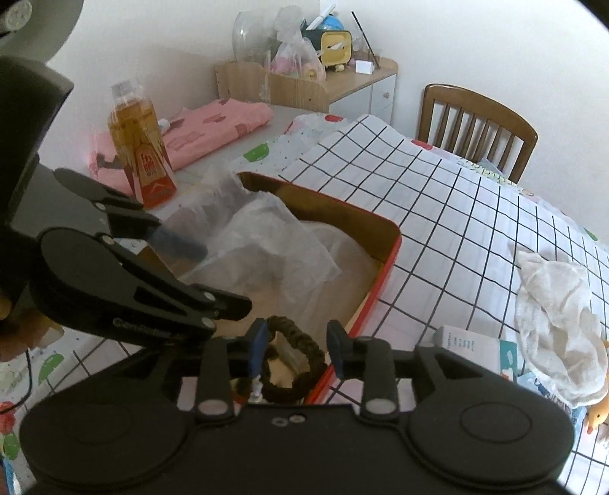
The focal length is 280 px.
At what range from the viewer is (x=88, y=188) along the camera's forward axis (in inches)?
5.55

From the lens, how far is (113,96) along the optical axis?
0.810ft

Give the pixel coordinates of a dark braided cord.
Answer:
[297, 350]

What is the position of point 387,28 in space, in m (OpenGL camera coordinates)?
(0.342, 0.881, -0.771)

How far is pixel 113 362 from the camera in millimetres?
209

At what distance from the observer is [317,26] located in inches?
29.01

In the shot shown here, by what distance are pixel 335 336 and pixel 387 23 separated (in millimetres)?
1178

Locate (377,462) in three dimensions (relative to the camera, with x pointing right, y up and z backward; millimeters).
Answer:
(15, -37, -41)

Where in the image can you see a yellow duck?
(596, 417)

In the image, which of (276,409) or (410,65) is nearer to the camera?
(276,409)

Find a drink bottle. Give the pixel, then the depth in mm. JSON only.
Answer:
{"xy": [137, 145], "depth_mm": 290}

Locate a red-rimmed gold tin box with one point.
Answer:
(392, 244)

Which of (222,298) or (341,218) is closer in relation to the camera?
(222,298)

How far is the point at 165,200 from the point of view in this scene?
36.5cm

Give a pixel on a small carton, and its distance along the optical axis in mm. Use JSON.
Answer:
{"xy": [468, 343], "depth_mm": 195}

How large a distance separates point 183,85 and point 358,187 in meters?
0.557

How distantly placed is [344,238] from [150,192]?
270mm

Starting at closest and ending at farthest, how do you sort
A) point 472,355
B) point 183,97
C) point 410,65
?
point 472,355, point 183,97, point 410,65

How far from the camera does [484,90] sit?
730 mm

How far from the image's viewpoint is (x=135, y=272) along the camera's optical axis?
0.373ft

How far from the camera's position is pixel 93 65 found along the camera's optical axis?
36.3 centimetres

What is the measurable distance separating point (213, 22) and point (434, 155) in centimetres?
65.7

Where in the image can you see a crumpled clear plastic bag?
(267, 248)
